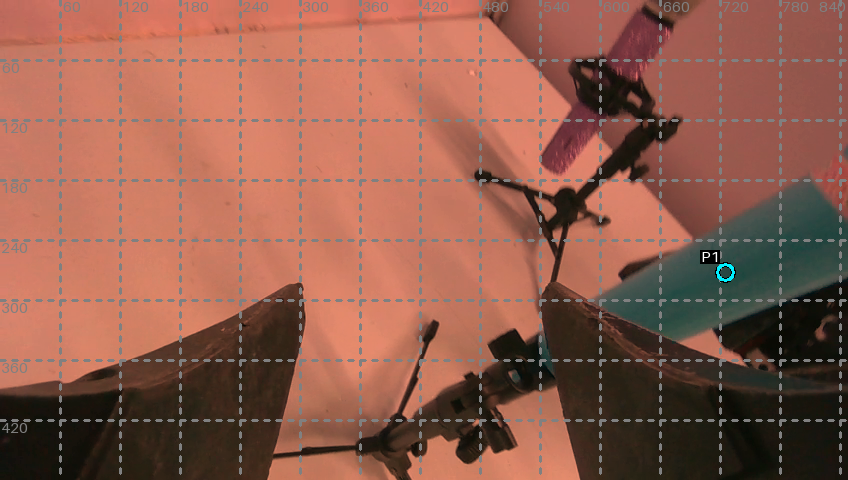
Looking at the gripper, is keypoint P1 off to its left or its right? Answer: Right.
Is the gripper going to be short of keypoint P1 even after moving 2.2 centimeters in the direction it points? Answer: No.
